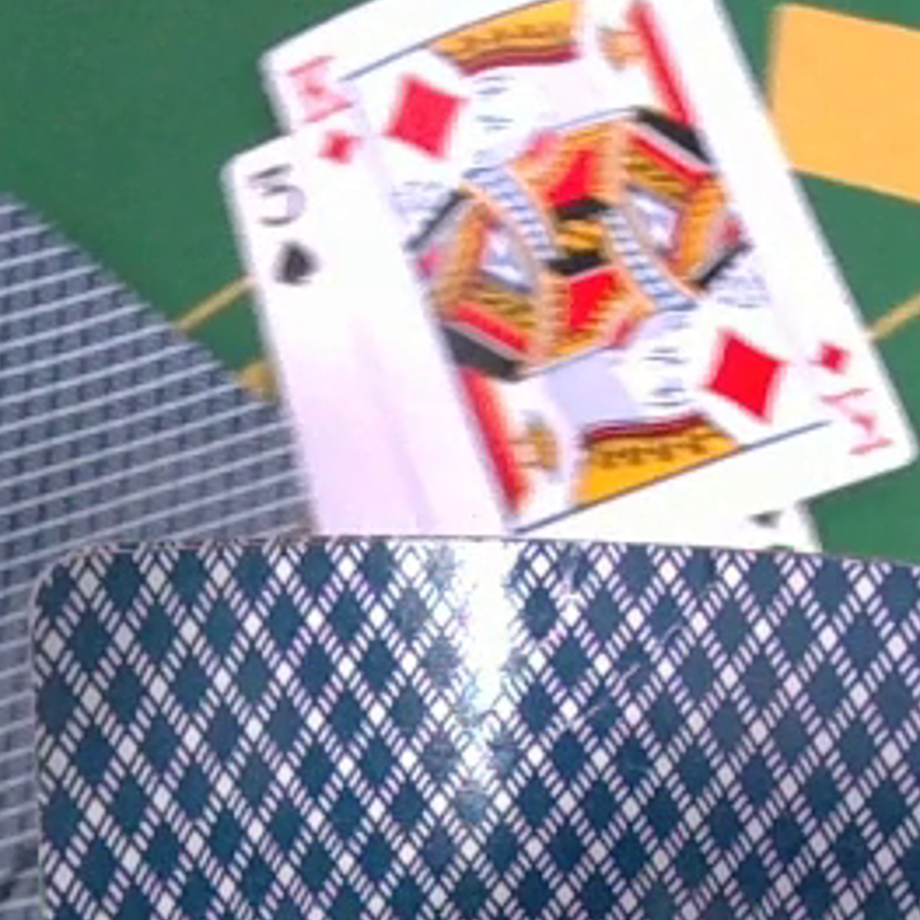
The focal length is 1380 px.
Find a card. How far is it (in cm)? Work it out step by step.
Pixel: (634, 323)
Edges: (371, 348), (789, 168)
Size in the image = sqrt((789 - 371)^2 + (348 - 168)^2) = 455 px
True size ≈ 6.0 cm
Depth = focal length * true size / size in the image = 1380 * 6.0 / 455 = 18.2 cm
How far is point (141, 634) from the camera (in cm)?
7.6
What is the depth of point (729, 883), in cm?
7.9
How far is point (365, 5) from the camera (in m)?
0.187
